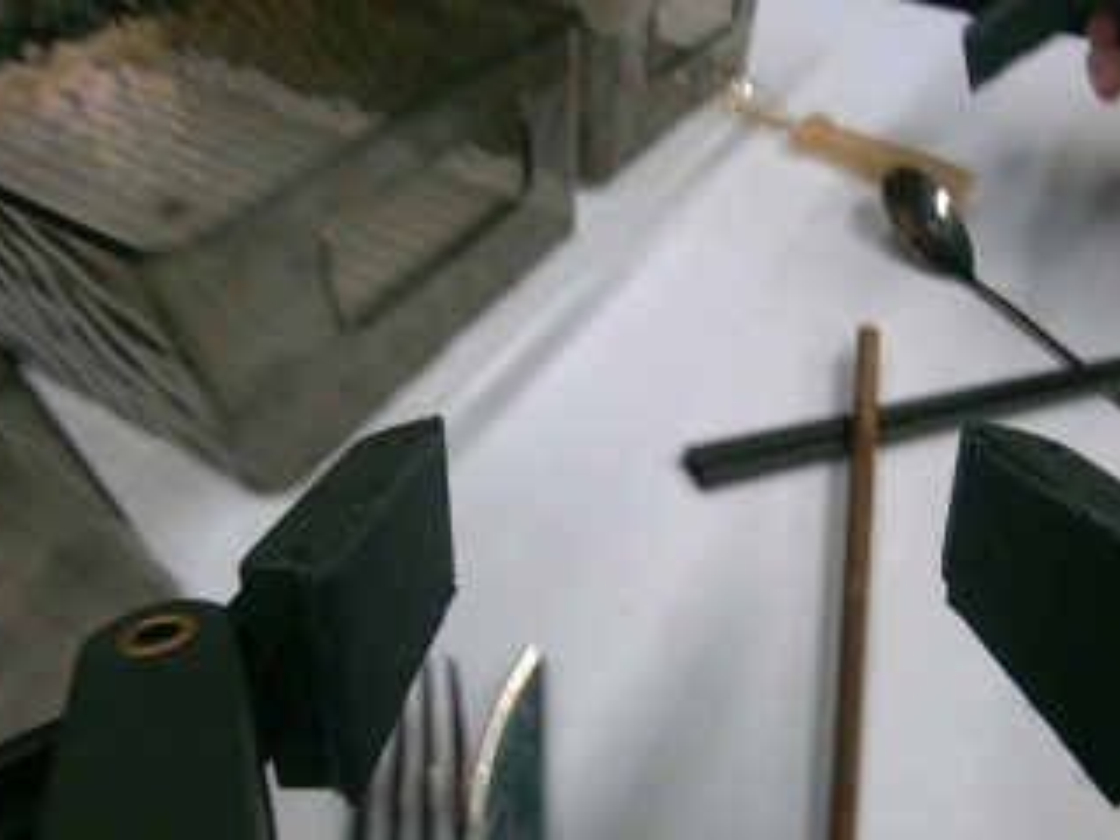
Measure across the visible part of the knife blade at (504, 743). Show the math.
True size: about 1.1 cm
Edge pixels: (484, 743), (540, 743)
Apparent size = 540 - 484 = 56 px
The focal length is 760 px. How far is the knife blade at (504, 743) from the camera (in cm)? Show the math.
Distance = focal length * true size / apparent size = 760 * 1.1 / 56 = 14.9 cm
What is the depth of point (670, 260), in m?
0.27
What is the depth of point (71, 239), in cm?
14.5
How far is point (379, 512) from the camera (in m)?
0.08
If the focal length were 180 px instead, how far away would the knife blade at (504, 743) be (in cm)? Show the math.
Distance = focal length * true size / apparent size = 180 * 1.1 / 56 = 3.5 cm
